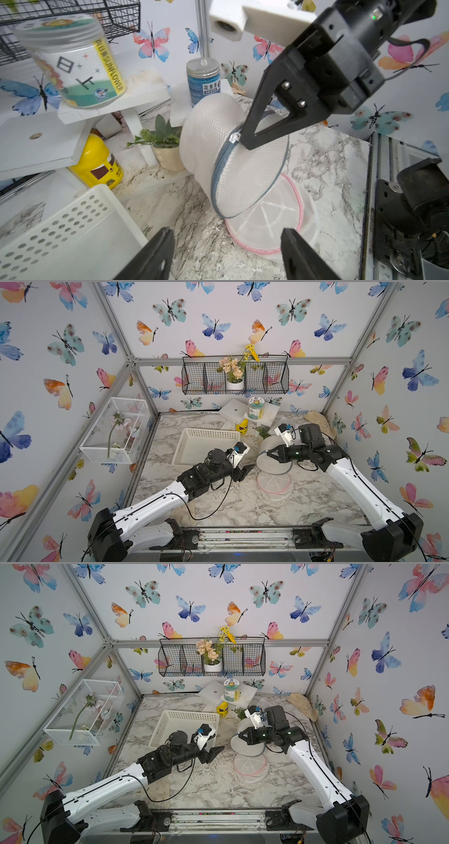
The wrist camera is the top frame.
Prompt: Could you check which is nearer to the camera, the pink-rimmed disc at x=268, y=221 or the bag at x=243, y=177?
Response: The bag, by the look of it.

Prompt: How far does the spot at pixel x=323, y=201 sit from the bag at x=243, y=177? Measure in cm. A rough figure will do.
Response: 30 centimeters

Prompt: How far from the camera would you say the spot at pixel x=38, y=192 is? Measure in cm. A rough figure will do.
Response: I'd estimate 39 centimeters.

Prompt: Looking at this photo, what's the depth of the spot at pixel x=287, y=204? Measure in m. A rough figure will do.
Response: Roughly 0.31 meters.

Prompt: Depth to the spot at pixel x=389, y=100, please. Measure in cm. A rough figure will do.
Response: Close to 48 centimeters.

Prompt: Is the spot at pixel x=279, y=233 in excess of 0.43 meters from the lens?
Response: no

